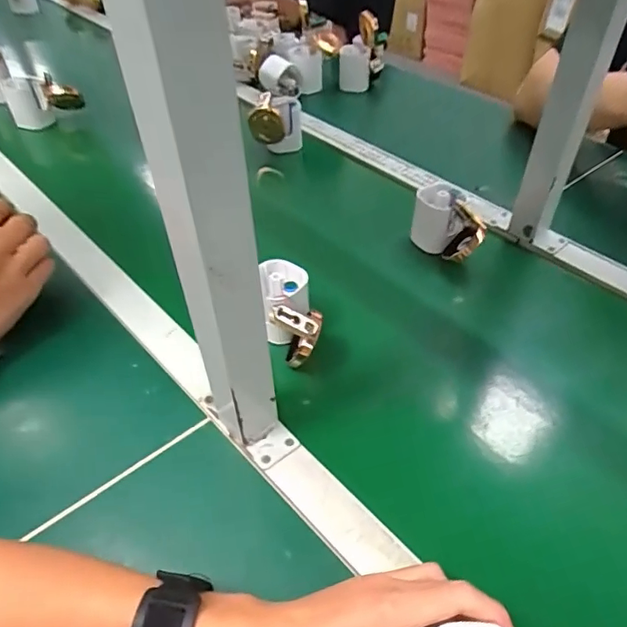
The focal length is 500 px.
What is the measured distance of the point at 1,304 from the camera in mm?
477

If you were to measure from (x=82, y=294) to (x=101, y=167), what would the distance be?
48.8 cm

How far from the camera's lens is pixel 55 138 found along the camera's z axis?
0.962 m

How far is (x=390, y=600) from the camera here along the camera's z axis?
26.5 cm

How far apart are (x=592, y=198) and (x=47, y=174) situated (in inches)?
37.47

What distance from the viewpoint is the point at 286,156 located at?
0.856m

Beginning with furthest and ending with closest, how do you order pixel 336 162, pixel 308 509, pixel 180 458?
1. pixel 336 162
2. pixel 180 458
3. pixel 308 509

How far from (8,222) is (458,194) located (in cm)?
48.1

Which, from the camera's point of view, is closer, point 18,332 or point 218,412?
point 218,412

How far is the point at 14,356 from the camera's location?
517mm

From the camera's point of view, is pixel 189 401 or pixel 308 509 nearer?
pixel 308 509

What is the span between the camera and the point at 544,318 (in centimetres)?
53.9

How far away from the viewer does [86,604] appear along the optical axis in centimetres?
28.8

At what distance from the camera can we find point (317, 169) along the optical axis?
0.843 metres

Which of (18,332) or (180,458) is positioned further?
(18,332)

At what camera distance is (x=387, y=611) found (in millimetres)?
263

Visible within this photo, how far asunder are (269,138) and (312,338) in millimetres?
471

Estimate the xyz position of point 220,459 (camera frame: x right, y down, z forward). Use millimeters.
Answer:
(-78, 126, 418)

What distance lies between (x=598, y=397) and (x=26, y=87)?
3.250 feet

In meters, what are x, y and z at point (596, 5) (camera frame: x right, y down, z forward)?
(0.258, -0.275, 0.477)

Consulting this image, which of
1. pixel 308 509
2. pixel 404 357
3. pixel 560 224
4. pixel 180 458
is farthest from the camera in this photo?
pixel 560 224

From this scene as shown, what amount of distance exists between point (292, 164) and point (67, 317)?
449 millimetres

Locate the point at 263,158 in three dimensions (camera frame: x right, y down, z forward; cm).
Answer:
(-7.8, -24.5, 85.7)
